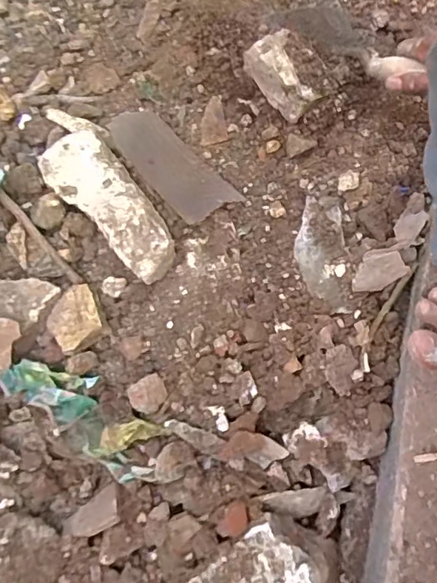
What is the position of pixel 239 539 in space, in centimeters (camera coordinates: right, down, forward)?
(2.3, 19.7, 47.5)

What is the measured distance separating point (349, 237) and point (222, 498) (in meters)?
0.263

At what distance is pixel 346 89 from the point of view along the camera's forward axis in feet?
1.762

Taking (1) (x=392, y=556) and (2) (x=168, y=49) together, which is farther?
(2) (x=168, y=49)

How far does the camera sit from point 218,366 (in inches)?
19.99

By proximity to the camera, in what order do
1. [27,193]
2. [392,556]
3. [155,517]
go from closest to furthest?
[392,556], [155,517], [27,193]

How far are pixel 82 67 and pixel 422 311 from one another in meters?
0.455

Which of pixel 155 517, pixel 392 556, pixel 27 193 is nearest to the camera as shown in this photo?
pixel 392 556

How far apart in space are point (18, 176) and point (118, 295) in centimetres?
16.1

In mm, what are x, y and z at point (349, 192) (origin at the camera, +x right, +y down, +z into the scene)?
(138, -105, 531)

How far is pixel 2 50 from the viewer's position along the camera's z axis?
61.3 centimetres

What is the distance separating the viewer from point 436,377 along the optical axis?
466 mm

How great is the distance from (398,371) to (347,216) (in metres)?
0.160

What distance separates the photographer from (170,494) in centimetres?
49.4

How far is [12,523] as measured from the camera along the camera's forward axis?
478 millimetres

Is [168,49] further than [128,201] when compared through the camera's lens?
Yes

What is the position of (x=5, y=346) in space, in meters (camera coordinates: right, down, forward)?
(-0.178, 0.041, 0.502)

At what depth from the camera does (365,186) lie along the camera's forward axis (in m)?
0.530

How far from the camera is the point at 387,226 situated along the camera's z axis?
0.507 m

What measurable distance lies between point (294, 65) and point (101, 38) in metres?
0.241

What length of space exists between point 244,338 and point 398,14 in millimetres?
443

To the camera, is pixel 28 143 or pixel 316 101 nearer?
pixel 316 101

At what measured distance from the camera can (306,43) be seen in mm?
533
